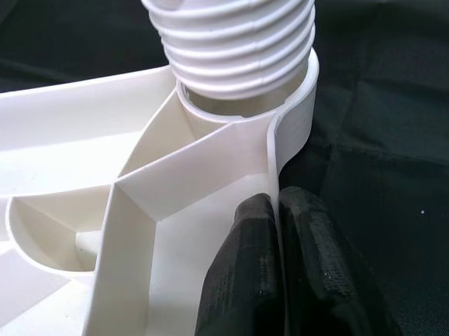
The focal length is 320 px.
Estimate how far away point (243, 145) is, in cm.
11.2
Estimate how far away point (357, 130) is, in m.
0.138
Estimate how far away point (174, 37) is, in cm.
8.3
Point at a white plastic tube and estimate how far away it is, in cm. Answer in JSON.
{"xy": [236, 49], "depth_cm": 8.2}
